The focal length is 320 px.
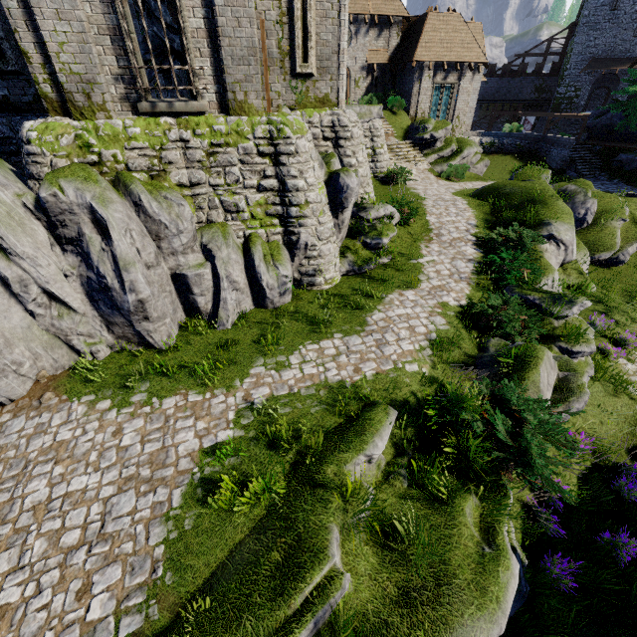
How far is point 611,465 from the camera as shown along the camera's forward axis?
831cm

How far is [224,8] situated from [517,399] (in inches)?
440

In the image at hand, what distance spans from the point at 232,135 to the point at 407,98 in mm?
25335

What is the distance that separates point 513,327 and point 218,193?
31.6 ft

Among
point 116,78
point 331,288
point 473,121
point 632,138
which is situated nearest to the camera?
point 116,78

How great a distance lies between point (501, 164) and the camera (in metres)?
29.8

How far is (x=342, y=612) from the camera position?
418 centimetres

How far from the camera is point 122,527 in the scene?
5.34 m

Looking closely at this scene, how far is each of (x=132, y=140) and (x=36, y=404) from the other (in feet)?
23.1

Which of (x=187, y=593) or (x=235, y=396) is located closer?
(x=187, y=593)

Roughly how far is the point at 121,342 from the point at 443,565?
8.61 m

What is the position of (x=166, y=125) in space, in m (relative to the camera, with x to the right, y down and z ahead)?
(-4.10, -5.21, 8.61)

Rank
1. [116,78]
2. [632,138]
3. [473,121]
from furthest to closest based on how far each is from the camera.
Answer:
[473,121] > [632,138] > [116,78]

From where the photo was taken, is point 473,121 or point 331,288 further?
point 473,121

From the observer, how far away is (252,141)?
29.9 feet

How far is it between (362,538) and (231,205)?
29.4 feet

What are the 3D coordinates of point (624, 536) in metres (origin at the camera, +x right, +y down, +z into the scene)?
(6.46, 4.61, 6.72)

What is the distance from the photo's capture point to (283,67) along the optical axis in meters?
11.3

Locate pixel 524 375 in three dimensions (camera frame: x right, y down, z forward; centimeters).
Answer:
(491, 137, 761)

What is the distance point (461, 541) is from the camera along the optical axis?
481cm

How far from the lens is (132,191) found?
322 inches

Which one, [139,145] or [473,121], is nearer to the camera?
[139,145]

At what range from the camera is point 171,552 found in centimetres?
492
